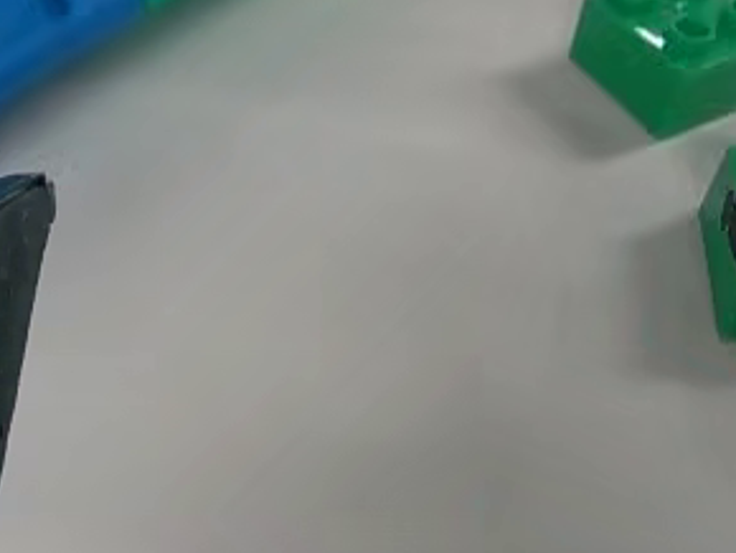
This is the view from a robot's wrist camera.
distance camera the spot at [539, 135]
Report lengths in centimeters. I'd estimate 21.5 centimeters.
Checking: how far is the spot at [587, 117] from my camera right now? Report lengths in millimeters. 220 millimeters, roughly.
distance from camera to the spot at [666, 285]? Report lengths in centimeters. The spot at [666, 285] sits about 19.0 centimeters away.
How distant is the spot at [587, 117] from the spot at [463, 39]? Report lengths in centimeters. approx 3.6 centimeters
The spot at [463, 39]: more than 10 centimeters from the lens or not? Yes.
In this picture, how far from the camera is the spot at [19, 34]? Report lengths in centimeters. About 17.4 centimeters from the camera.
